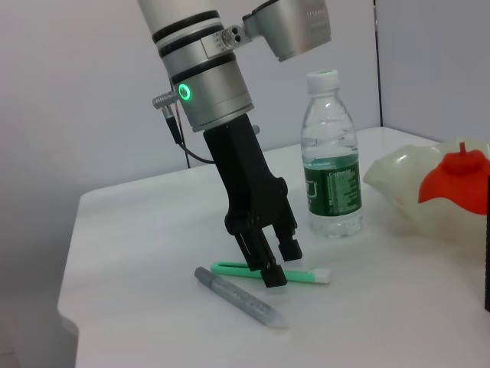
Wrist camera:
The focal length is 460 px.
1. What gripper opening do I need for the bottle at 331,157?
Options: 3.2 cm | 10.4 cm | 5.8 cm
5.8 cm
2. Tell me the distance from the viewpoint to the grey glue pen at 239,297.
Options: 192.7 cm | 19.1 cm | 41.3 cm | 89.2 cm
41.3 cm
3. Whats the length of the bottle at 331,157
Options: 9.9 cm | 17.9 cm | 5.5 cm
17.9 cm
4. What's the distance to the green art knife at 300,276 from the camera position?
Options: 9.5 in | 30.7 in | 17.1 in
17.1 in
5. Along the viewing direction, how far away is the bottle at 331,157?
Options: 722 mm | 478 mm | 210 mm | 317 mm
478 mm
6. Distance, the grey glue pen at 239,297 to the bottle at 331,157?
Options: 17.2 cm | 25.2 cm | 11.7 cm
17.2 cm
